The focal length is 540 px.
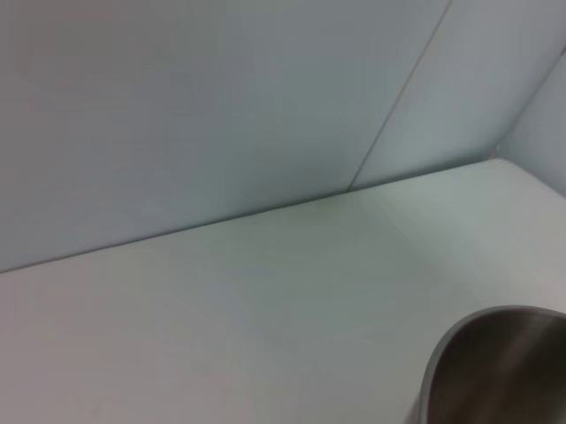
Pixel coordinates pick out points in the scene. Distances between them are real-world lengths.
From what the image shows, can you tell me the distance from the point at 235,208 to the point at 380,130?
0.175 meters

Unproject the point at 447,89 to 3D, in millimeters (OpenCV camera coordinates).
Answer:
(180, -131, 571)

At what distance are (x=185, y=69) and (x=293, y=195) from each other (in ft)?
0.674

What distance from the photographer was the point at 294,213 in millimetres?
493

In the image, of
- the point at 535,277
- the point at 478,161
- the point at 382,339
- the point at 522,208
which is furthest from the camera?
the point at 478,161

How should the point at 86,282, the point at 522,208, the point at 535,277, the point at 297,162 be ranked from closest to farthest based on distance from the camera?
1. the point at 86,282
2. the point at 297,162
3. the point at 535,277
4. the point at 522,208

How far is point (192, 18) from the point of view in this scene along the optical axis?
11.72 inches

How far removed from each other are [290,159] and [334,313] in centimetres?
13.5

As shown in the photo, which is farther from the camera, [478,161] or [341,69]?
[478,161]

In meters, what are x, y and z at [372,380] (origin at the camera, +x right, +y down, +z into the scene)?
(0.064, 0.112, 0.365)

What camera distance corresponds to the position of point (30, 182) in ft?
0.985

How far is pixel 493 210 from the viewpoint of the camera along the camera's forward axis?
0.648 metres

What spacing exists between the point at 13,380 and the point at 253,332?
0.475 ft

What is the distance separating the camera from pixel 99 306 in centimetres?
33.7

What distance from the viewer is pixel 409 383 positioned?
0.374 metres

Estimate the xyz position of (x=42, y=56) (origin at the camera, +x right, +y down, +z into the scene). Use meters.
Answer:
(-0.111, -0.075, 0.257)

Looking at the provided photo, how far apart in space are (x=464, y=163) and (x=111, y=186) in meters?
0.573

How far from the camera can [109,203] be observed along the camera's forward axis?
0.351 m

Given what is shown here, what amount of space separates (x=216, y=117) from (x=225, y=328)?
141mm

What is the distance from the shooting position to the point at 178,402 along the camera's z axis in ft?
0.996

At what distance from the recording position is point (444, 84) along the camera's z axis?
0.556 metres

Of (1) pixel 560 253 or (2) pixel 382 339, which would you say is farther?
(1) pixel 560 253

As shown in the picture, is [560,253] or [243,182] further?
[560,253]
